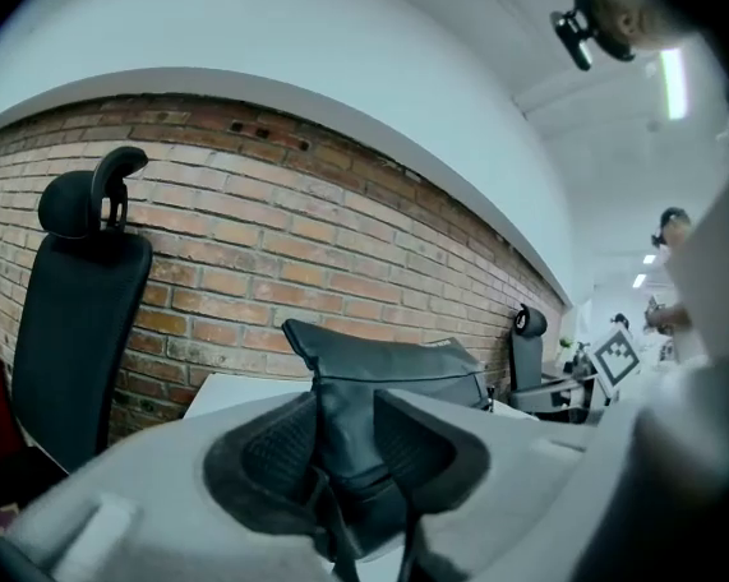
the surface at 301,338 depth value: 133 mm.
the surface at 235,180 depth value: 373 mm.
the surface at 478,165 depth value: 585 mm.
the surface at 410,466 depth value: 64 mm.
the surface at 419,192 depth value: 628 mm.
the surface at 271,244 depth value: 420 mm.
